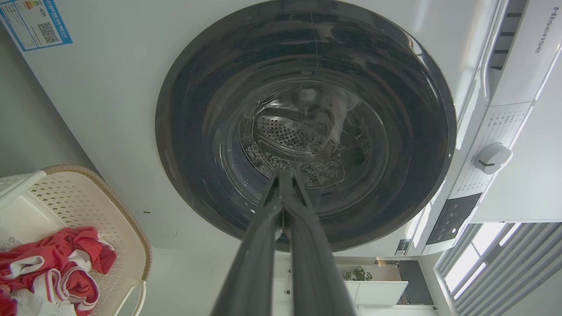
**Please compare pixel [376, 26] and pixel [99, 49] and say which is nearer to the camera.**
pixel [376, 26]

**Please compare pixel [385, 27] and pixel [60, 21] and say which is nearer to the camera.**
pixel [385, 27]

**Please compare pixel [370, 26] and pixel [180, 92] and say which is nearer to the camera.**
pixel [370, 26]

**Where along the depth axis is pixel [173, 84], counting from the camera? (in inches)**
12.4 in

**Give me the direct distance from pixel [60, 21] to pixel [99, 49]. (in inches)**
2.6 in

